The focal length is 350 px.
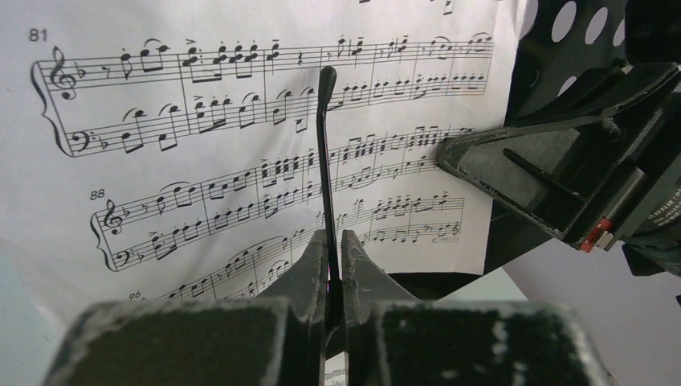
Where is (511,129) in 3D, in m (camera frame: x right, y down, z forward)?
(0.089, -0.034, 0.179)

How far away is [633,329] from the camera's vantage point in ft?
2.390

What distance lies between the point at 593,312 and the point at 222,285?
3.031 feet

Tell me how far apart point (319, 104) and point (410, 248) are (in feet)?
0.372

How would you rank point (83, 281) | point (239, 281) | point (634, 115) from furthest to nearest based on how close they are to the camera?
point (634, 115), point (239, 281), point (83, 281)

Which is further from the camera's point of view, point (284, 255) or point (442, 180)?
point (442, 180)

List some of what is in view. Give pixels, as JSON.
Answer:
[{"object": "retainer wire", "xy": [326, 162]}]

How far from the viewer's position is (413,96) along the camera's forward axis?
0.157 metres

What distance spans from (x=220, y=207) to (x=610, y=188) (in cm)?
19.0

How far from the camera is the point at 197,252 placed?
0.129 meters

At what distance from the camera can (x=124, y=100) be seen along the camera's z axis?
0.093 m

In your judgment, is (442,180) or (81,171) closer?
(81,171)

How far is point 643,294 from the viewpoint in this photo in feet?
2.289

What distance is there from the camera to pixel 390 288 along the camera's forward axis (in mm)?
84

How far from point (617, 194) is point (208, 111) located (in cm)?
19.5

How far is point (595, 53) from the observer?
246mm

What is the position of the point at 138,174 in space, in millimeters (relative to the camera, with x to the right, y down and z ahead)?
(-62, -6, 105)

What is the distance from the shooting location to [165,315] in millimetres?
34
